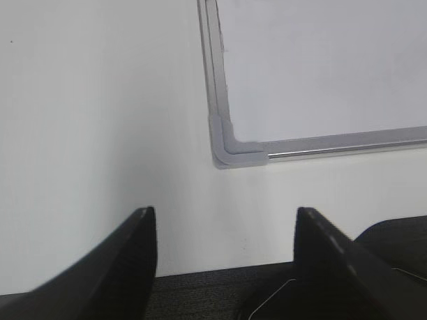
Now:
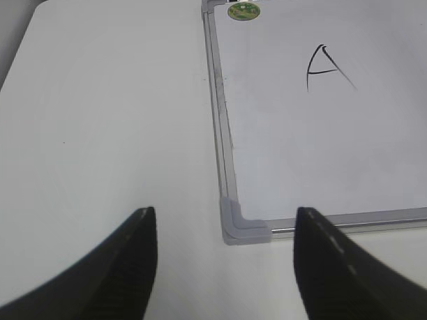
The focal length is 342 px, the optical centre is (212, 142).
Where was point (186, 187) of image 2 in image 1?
[168, 102]
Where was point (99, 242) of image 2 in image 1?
on the gripper
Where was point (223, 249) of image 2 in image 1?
[213, 174]
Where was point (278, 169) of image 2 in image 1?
[278, 78]
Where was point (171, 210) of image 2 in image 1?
[153, 130]
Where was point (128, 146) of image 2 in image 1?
[93, 47]
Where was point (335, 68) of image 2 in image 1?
out of view
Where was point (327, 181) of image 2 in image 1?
[335, 93]
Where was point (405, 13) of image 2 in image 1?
out of view
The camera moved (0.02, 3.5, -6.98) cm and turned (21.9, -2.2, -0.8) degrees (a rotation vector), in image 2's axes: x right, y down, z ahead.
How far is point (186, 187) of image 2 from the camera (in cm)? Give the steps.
Same point in image 1: (168, 102)
Lens distortion: small
Without the rotation = (168, 102) rotated by (-21.9, 2.2, 0.8) degrees = (180, 234)
Disparity in y = 234 − 187 = 47 px
Pixels from centre = 234 − 142 = 92 px
Depth = (focal length × move down − pixels from centre × move ahead) / disparity = (342 × 3.5 − 92 × (-6.98)) / 47 = (1197 − (-642.16)) / 47 = 1839.16 / 47 = 39.1 cm
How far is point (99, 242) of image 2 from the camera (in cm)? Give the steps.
Same point in image 1: it moves with the camera, so can't triangulate
Depth ≈ 9.3 cm
